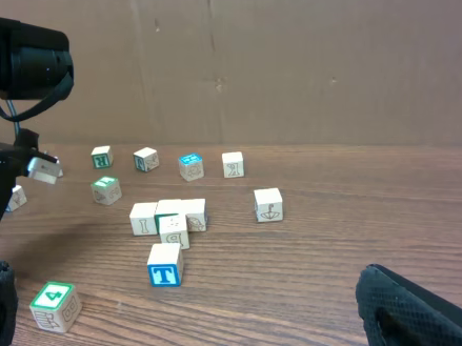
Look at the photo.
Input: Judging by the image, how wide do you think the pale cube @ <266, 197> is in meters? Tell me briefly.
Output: About 0.033 m across.
